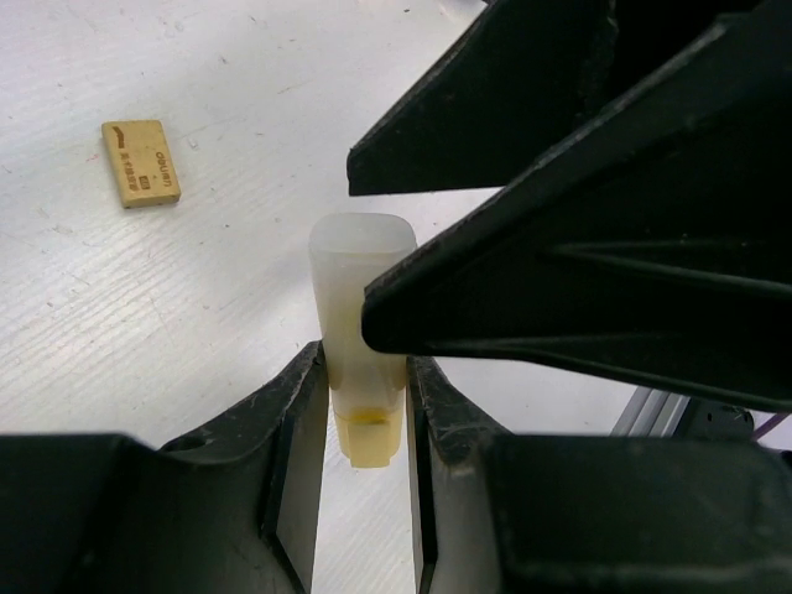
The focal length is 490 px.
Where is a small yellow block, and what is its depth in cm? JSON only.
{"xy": [141, 161], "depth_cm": 19.2}
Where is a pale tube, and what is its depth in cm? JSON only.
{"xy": [355, 246], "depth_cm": 9.9}
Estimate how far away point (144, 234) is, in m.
0.199
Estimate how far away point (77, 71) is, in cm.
19.6
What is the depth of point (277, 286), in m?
0.225
